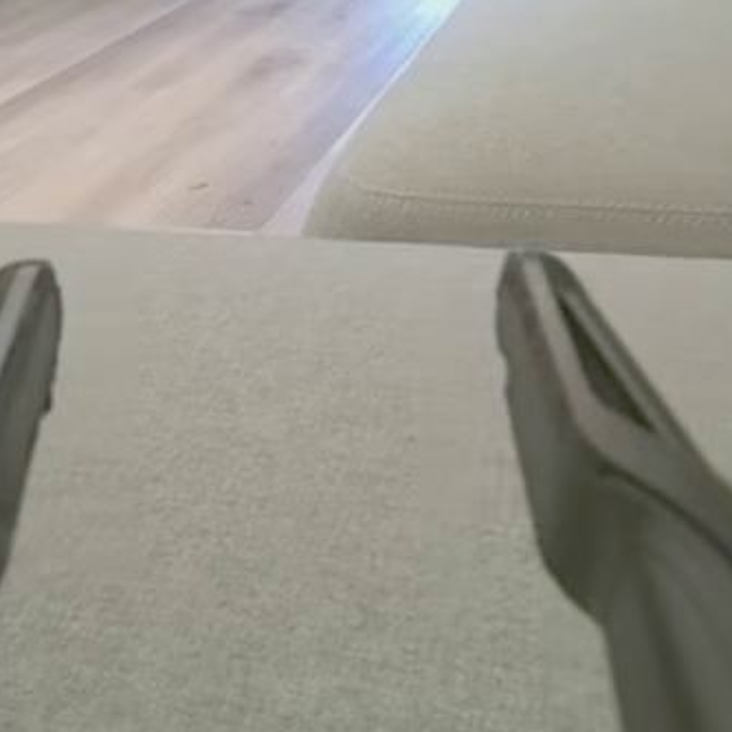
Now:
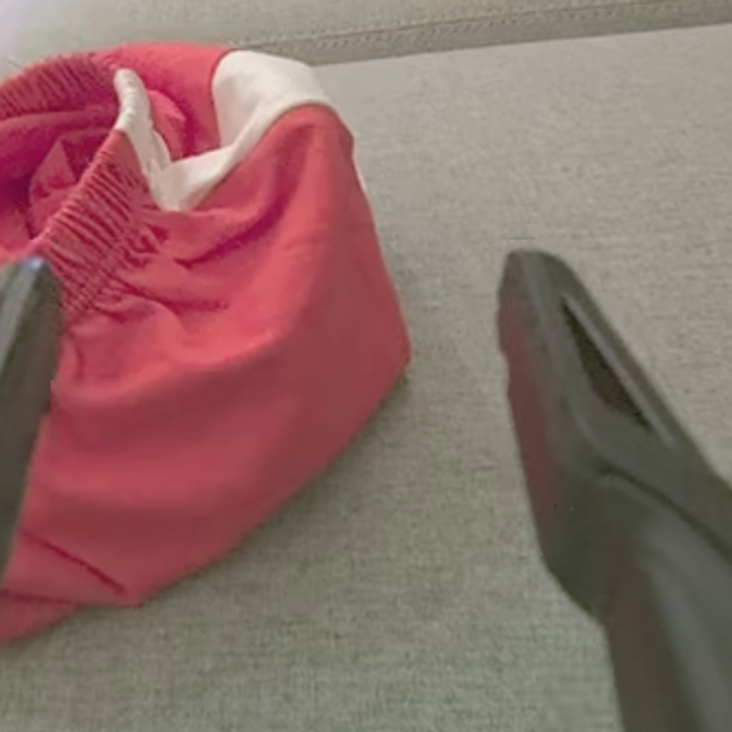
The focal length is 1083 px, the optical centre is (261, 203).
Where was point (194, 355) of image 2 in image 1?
hidden
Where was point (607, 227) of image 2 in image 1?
out of view
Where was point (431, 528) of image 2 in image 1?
out of view
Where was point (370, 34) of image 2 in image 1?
out of view
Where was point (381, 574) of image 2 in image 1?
out of view
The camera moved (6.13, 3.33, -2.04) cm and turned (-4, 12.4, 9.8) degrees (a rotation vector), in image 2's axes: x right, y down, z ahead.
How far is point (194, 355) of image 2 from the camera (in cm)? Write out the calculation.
Match in image 1: hidden, so can't triangulate
Depth ~ 21.6 cm
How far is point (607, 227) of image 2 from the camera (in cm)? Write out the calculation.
Match in image 1: out of view, so can't triangulate
Depth ~ 31.7 cm
